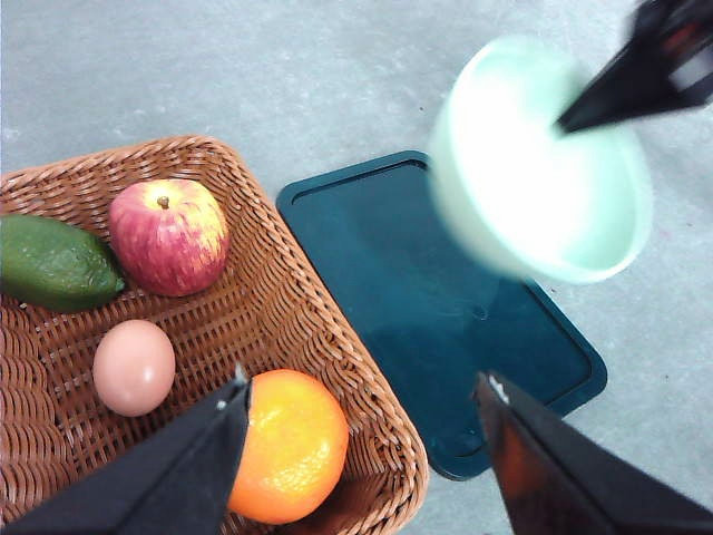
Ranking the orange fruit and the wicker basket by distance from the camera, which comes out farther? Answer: The wicker basket
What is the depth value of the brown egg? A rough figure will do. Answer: 28 cm
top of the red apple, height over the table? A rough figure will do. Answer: 8 cm
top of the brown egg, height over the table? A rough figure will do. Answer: 5 cm
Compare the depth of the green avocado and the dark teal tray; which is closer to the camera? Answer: The green avocado
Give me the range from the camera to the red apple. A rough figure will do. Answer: 30 cm
